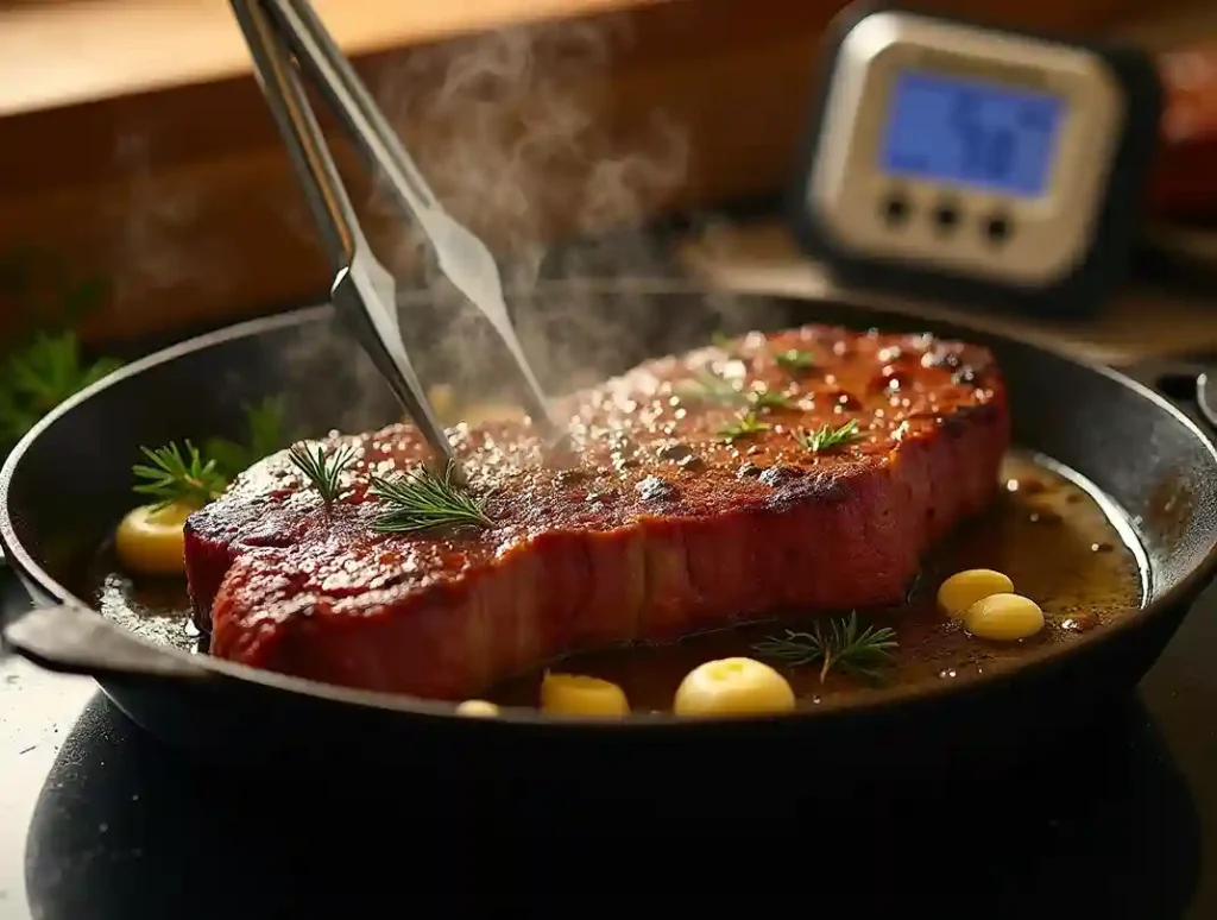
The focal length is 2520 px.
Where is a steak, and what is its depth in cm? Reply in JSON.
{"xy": [612, 515], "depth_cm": 59.7}
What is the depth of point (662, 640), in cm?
60.6
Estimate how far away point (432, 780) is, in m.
0.513
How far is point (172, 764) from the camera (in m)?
0.576
